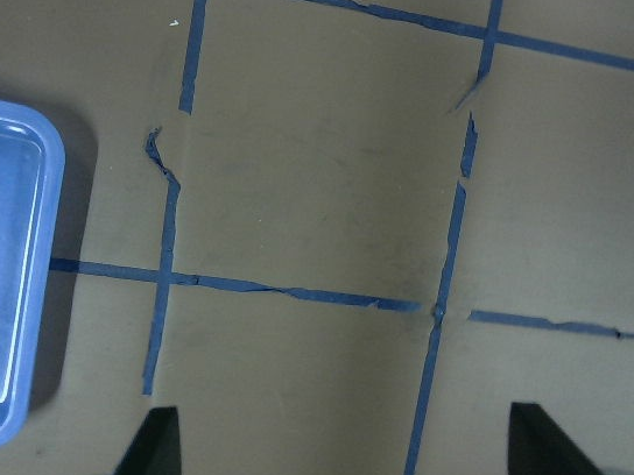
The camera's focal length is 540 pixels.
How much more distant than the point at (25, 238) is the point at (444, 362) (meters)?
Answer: 0.071m.
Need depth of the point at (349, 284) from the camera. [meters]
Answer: 0.464m.
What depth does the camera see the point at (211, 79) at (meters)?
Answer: 0.421m.
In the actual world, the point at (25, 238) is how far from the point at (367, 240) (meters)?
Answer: 0.275m.
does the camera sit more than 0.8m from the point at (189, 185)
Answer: No.
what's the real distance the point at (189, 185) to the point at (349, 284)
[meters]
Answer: 0.157m.
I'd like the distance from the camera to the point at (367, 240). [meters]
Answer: 0.461m.
